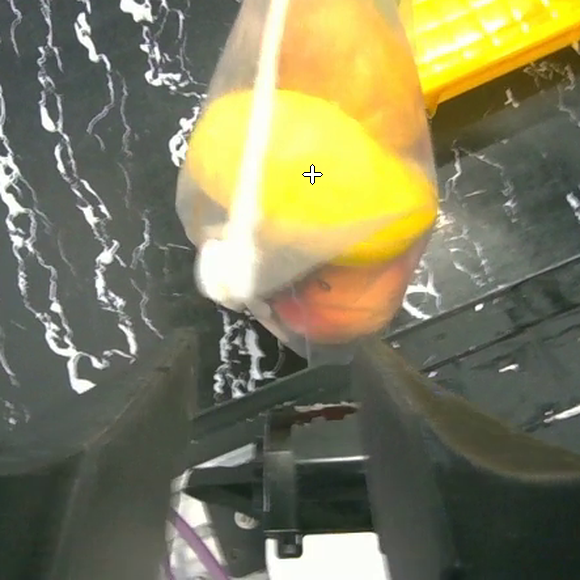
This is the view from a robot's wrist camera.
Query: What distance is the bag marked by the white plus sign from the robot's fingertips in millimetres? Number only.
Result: 103
